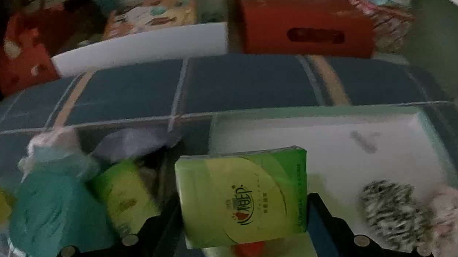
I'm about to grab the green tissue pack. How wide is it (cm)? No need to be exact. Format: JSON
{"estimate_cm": 6}
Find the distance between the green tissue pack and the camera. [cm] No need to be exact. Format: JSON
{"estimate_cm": 10}
